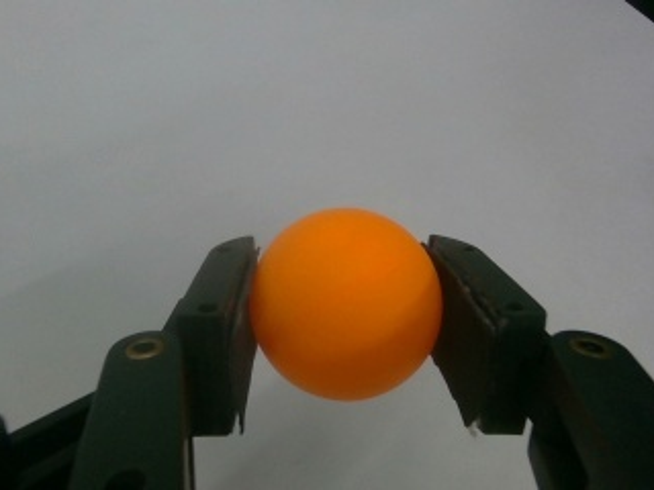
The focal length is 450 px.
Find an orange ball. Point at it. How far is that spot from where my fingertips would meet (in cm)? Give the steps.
Where the fingertips would meet: pixel (336, 274), depth ≈ 11.4 cm
Orange ball: pixel (344, 292), depth ≈ 7.7 cm
Forward = object depth - fingertip depth = 7.7 - 11.4 = -3.7 cm
Right of the fingertips ≈ -0.2 cm
Down from the fingertips ≈ 0.1 cm
Straight-line distance = sqrt(forward^2 + right^2 + down^2) = sqrt((-3.7)^2 + (-0.2)^2 + 0.1^2) = 3.7 cm
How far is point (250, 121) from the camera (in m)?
0.230
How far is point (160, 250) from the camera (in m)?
0.183
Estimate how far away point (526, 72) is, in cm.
31.8
